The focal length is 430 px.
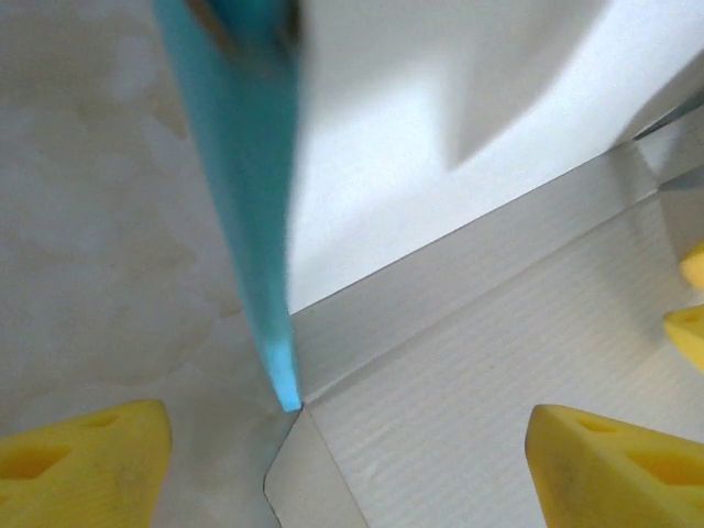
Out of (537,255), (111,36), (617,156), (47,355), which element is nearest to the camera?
(47,355)

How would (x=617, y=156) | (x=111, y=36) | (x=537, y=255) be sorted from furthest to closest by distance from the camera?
(x=617, y=156)
(x=537, y=255)
(x=111, y=36)

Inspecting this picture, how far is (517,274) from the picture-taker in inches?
6.86

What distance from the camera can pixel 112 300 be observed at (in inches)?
5.34

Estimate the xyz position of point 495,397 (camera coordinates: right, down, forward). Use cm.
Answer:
(5.7, 4.9, 16.2)

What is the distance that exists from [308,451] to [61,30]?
0.543 ft

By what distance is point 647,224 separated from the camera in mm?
196

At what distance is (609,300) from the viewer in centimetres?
18.3

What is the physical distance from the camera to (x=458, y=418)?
157 mm

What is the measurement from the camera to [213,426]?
0.448 ft

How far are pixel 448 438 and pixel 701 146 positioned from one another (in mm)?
196

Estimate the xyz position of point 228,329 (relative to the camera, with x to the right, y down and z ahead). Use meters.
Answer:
(-0.038, 0.020, 0.143)

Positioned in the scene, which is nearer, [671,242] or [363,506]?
[363,506]

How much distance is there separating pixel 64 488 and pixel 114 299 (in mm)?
84

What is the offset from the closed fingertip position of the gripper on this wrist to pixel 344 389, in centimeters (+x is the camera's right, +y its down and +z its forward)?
(-0.1, 0.8, 5.5)

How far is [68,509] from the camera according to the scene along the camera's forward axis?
0.204ft

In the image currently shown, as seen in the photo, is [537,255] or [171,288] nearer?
[171,288]

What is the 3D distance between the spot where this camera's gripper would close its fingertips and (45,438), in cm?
5.6

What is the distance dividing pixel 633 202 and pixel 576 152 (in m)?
0.053

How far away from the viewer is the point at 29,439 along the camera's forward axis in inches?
2.85

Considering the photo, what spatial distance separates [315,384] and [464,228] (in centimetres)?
8.4

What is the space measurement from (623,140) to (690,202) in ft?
0.161

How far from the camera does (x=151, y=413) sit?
8.6cm

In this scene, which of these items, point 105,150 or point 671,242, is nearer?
point 105,150

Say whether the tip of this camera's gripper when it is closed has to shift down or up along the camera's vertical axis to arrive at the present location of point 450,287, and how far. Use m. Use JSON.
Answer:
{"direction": "up", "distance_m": 0.027}

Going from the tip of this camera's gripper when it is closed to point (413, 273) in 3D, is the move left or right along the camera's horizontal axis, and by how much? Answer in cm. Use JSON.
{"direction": "right", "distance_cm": 2.5}

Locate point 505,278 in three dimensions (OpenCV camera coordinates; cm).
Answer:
(6.4, 0.4, 17.3)
